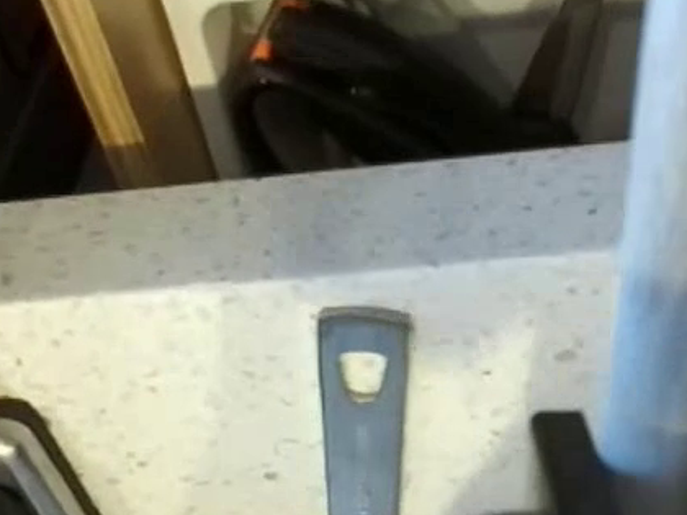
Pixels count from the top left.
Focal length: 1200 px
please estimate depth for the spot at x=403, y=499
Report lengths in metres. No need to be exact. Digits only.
0.30
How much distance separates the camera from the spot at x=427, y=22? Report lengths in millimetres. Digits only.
370
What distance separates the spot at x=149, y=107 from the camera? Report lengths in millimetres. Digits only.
336
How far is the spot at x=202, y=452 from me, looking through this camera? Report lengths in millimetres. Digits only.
297
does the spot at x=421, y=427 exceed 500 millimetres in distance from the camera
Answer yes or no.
No.
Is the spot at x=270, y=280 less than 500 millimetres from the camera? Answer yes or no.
Yes.
